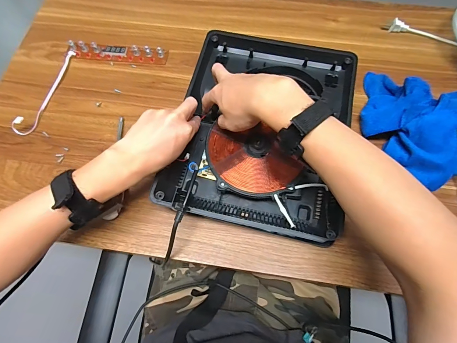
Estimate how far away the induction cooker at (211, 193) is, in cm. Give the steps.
Endpoints: (156, 175), (344, 220)
Actual size ≈ 32.3 cm
Size in pixels = √((344 - 156)² + (220 - 175)²) = 193 px
Focal length ≈ 280 px
Distance = focal length × actual size / size in pixels = 280 × 32.3 / 193 = 46.9 cm
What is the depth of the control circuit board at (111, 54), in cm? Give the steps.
Endpoints: (68, 48), (167, 56)
Actual size ≈ 20.2 cm
Size in pixels = √((167 - 68)² + (56 - 48)²) = 99 px
Distance = focal length × actual size / size in pixels = 280 × 20.2 / 99 = 57.1 cm
